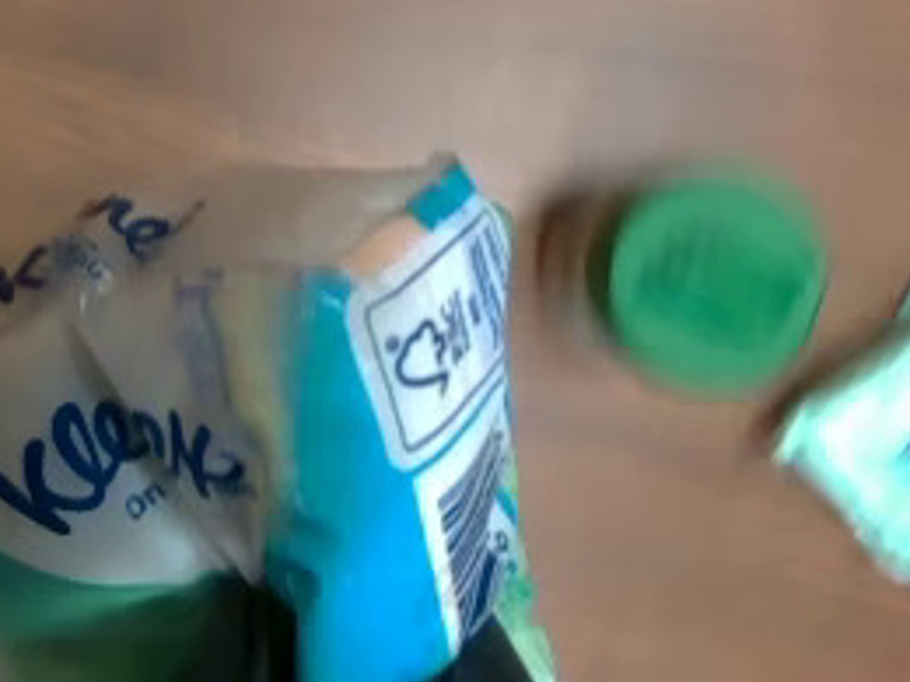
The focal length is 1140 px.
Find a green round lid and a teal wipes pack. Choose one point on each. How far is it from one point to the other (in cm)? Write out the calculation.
Green round lid: at (712, 253), depth: about 33.3 cm
Teal wipes pack: at (316, 386), depth: about 7.6 cm
Offset in the image plane: about 10.8 cm
Depth offset = 33.3 - 7.6 = 25.7 cm
Distance = sqrt(offset in the image plane^2 + depth offset^2) = sqrt(10.8^2 + 25.7^2) = 27.9 cm
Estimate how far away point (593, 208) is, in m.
0.402
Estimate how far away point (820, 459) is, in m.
0.405
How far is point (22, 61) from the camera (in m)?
0.396
